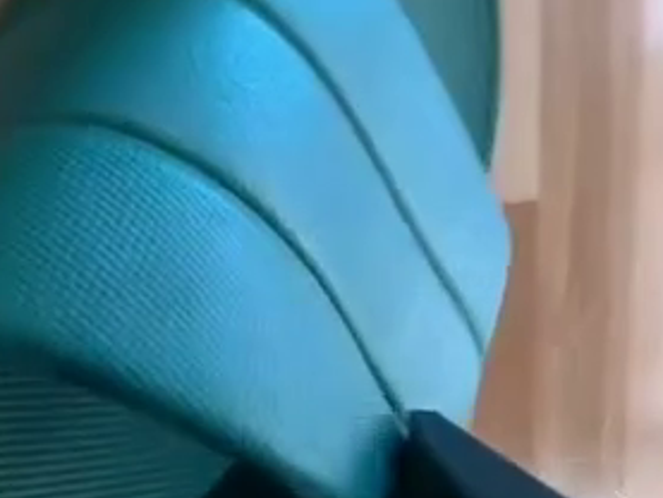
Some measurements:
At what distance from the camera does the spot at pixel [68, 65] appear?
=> Close to 9.9 cm.
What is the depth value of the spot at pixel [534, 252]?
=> The camera is 21.5 cm from the spot at pixel [534, 252].
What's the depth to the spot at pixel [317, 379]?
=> Maybe 9.1 cm.
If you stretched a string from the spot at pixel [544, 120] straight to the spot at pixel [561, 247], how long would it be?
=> Somewhere around 3.6 cm.
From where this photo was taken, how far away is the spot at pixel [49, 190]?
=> The depth is 8.6 cm.
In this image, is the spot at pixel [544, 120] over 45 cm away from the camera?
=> no
